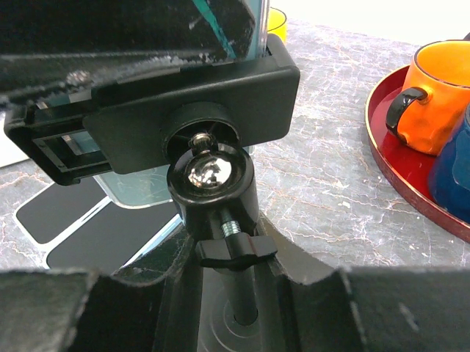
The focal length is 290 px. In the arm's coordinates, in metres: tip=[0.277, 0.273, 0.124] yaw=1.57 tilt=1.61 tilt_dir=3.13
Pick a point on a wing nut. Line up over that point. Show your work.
Wing nut: at (231, 253)
Spot straight below the gripper: (230, 216)
Error right in the picture ≈ 0.005 m
Error up in the picture ≈ -0.048 m
Picture right, in the arm's axes = (cos(yaw), sin(yaw)) = (cos(1.57), sin(1.57)) = (0.001, 1.000)
Picture up, in the arm's axes = (-sin(yaw), cos(yaw)) = (-1.000, 0.001)
Move = error right · picture right + error up · picture up = 0.005 · (0.001, 1.000) + (-0.048) · (-1.000, 0.001) = (0.048, 0.005) m
Goal = tip + move = (0.277, 0.273) + (0.048, 0.005) = (0.325, 0.278) m
Distance to move = √(0.048² + 0.005²) = 0.048 m
Lined up before moving (within 0.02 m)? 0.048 ≥ 0.02, so no
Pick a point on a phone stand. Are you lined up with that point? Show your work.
Phone stand: at (209, 121)
Spot straight below the gripper: (230, 216)
Error right in the picture ≈ 0.000 m
Error up in the picture ≈ -0.010 m (measured parallel to the ground, though from here the point appears above the landing spot)
Picture right, in the arm's axes = (cos(yaw), sin(yaw)) = (cos(1.57), sin(1.57)) = (0.001, 1.000)
Picture up, in the arm's axes = (-sin(yaw), cos(yaw)) = (-1.000, 0.001)
Move = error right · picture right + error up · picture up = 0.000 · (0.001, 1.000) + (-0.010) · (-1.000, 0.001) = (0.010, 0.000) m
Goal = tip + move = (0.277, 0.273) + (0.010, 0.000) = (0.287, 0.273) m
Distance to move = √(0.010² + 0.000²) = 0.010 m
Lined up (within 0.02 m)? 0.010 < 0.02, so yes
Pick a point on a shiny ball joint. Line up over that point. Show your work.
Shiny ball joint: at (209, 172)
Spot straight below the gripper: (230, 216)
Error right in the picture ≈ -0.001 m
Error up in the picture ≈ -0.027 m (measured parallel to the ground, though from here the point appears above the landing spot)
Picture right, in the arm's axes = (cos(yaw), sin(yaw)) = (cos(1.57), sin(1.57)) = (0.001, 1.000)
Picture up, in the arm's axes = (-sin(yaw), cos(yaw)) = (-1.000, 0.001)
Move = error right · picture right + error up · picture up = -0.001 · (0.001, 1.000) + (-0.027) · (-1.000, 0.001) = (0.027, -0.001) m
Goal = tip + move = (0.277, 0.273) + (0.027, -0.001) = (0.304, 0.272) m
Distance to move = √(0.027² + (-0.001)²) = 0.027 m
Lined up before moving (within 0.02 m)? 0.027 ≥ 0.02, so no
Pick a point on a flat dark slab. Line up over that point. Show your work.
Flat dark slab: at (95, 238)
Spot straight below the gripper: (230, 216)
Error right in the picture ≈ -0.135 m
Error up in the picture ≈ 0.054 m (measured parallel to the ground, though from here the point appears below the landing spot)
Picture right, in the arm's axes = (cos(yaw), sin(yaw)) = (cos(1.57), sin(1.57)) = (0.001, 1.000)
Picture up, in the arm's axes = (-sin(yaw), cos(yaw)) = (-1.000, 0.001)
Move = error right · picture right + error up · picture up = -0.135 · (0.001, 1.000) + 0.054 · (-1.000, 0.001) = (-0.054, -0.135) m
Goal = tip + move = (0.277, 0.273) + (-0.054, -0.135) = (0.223, 0.138) m
Distance to move = √((-0.054)² + (-0.135)²) = 0.145 m
Lined up before moving (within 0.02 m)? 0.145 ≥ 0.02, so no
